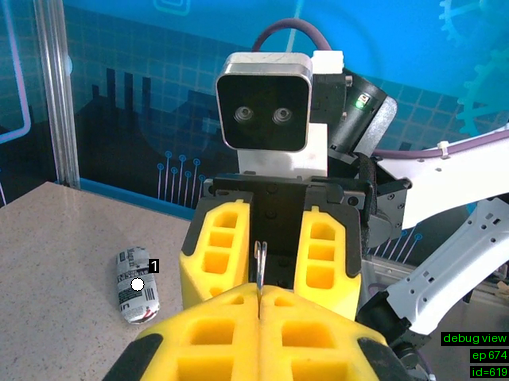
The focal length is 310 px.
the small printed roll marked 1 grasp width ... 63 millimeters
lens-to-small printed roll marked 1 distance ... 517 millimeters
